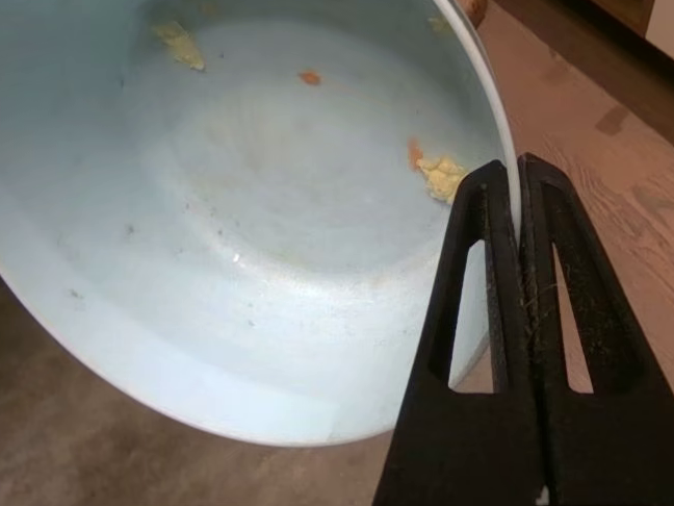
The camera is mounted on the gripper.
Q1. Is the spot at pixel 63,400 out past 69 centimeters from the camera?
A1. Yes.

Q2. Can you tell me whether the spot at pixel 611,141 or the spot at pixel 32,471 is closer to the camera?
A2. The spot at pixel 32,471 is nearer the lens.

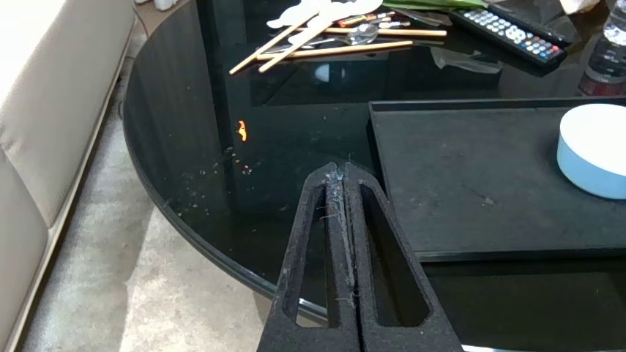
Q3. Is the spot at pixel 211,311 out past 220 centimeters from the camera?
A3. No.

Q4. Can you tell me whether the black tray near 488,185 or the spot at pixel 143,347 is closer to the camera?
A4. The black tray near 488,185 is nearer the lens.

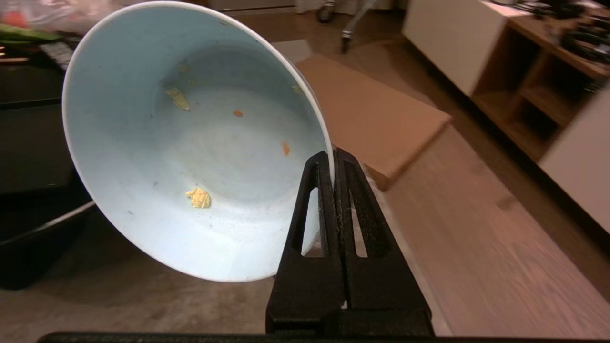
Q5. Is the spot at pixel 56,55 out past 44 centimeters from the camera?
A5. Yes.

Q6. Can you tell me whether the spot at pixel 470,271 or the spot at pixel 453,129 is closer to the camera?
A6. The spot at pixel 470,271 is nearer the lens.

